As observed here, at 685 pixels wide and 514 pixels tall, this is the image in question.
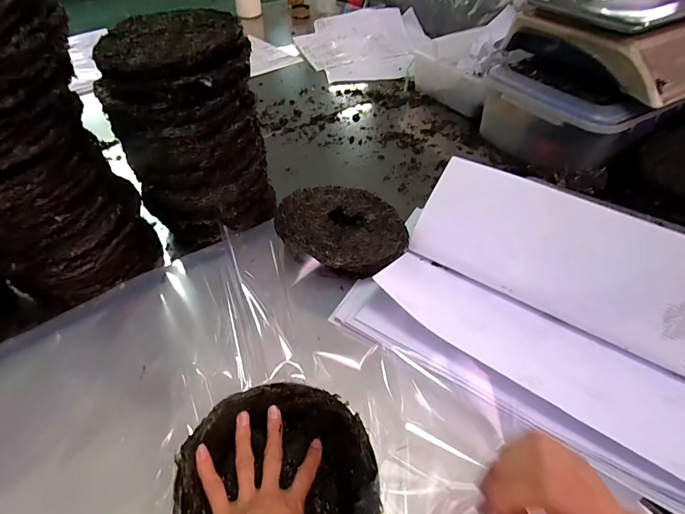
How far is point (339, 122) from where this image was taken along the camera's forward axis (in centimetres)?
98.8

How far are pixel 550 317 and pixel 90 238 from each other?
25.86 inches

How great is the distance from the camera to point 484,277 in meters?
0.603

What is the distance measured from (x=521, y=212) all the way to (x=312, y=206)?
31.7 cm

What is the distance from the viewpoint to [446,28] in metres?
1.278

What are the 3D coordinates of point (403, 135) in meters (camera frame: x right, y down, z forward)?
(0.146, -0.293, 0.936)

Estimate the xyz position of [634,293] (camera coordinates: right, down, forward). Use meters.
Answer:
(0.383, 0.048, 0.525)

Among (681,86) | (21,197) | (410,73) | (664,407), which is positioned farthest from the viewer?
(410,73)

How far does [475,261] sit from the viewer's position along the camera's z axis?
608mm

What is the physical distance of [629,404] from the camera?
0.500 m

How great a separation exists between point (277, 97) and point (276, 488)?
38.47 inches

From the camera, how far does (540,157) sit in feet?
2.623

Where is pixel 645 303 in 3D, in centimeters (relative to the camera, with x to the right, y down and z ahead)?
(39.5, 6.0, 52.2)

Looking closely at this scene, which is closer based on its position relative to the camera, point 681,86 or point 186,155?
point 186,155

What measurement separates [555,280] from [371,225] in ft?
0.917

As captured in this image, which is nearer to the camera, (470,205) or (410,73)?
(470,205)

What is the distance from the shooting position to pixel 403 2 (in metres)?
1.365

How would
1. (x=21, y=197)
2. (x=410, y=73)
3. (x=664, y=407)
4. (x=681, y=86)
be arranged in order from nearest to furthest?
1. (x=21, y=197)
2. (x=664, y=407)
3. (x=681, y=86)
4. (x=410, y=73)

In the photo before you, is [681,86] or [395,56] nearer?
[681,86]

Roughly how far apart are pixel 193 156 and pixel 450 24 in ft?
3.640

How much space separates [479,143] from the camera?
91.5cm

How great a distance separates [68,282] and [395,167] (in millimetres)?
645

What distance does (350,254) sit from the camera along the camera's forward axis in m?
0.551
